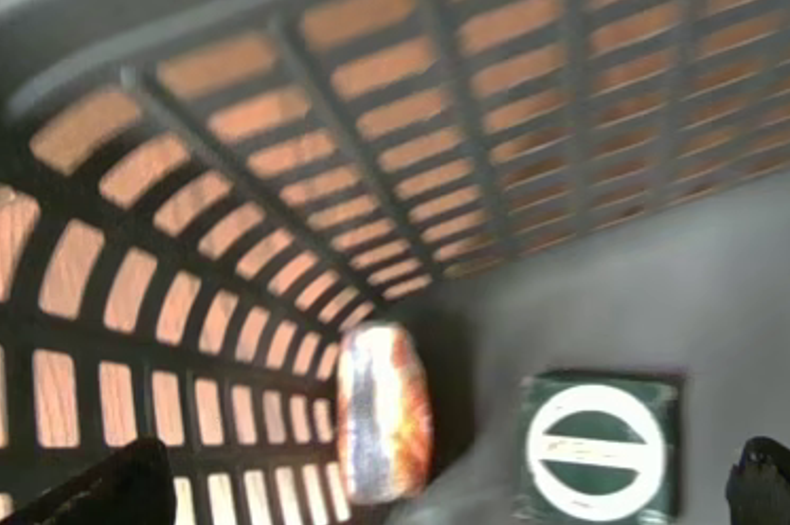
From the camera's view, can you rule out the square green packet at pixel (x=602, y=454) being to the right of the orange-red packet at pixel (x=384, y=411)?
Options: no | yes
Answer:
no
Which way would a fan aimed from the square green packet at pixel (x=602, y=454) at the orange-red packet at pixel (x=384, y=411) push the air, left or right as seen by the camera?
Options: left | right
Answer:
left
